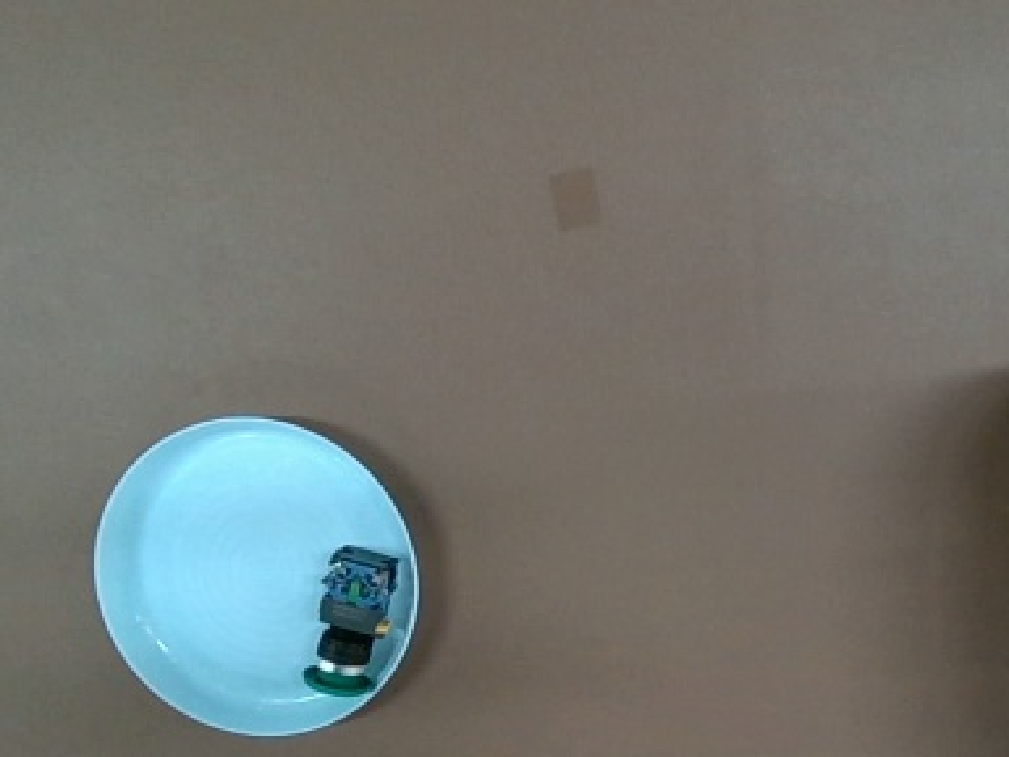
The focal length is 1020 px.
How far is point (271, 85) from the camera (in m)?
0.54
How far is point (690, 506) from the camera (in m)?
0.57
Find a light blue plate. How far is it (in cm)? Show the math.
Pixel: (226, 522)
Edge pixels: (148, 685), (365, 468)
Apparent span = √((365 - 148)² + (685 - 468)²) = 307 px
Actual span ≈ 18.4 cm
Distance from the camera = focal length · actual span / apparent span = 1020 · 18.4 / 307 = 61.1 cm
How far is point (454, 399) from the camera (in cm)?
56.5
